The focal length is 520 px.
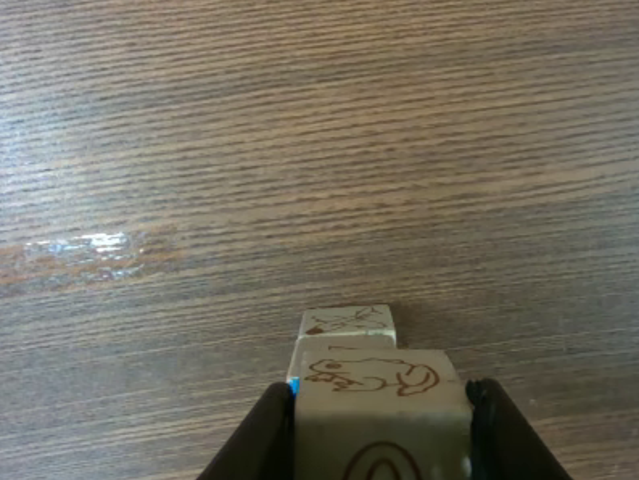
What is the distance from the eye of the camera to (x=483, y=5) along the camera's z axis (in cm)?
17.3

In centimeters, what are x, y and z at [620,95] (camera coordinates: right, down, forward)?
(10.8, -5.2, 17.4)

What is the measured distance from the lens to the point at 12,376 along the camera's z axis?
0.666 feet

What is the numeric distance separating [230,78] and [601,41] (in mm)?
131

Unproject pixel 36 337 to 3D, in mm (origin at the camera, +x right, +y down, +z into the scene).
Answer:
(-100, 35, 200)

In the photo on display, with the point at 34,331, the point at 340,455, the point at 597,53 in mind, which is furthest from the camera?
the point at 34,331

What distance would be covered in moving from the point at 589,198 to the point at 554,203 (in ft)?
0.04

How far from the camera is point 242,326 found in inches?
7.68

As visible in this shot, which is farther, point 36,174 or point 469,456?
point 36,174

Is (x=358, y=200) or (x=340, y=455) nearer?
(x=340, y=455)

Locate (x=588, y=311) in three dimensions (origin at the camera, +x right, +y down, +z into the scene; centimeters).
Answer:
(10.1, 2.7, 18.6)

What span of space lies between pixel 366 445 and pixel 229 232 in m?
0.12

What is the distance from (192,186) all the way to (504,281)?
117 mm

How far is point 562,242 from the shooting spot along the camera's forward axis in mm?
183

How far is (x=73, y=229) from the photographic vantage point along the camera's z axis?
194 millimetres

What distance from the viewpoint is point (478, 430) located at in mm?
77

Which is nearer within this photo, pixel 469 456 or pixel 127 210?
pixel 469 456

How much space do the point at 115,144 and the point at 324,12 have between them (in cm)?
8.5

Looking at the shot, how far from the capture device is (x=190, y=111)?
185 millimetres

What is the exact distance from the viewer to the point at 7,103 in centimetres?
18.9

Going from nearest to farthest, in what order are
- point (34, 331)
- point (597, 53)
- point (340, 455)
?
point (340, 455) < point (597, 53) < point (34, 331)

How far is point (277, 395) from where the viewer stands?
0.09m

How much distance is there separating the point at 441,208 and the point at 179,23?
0.11 meters
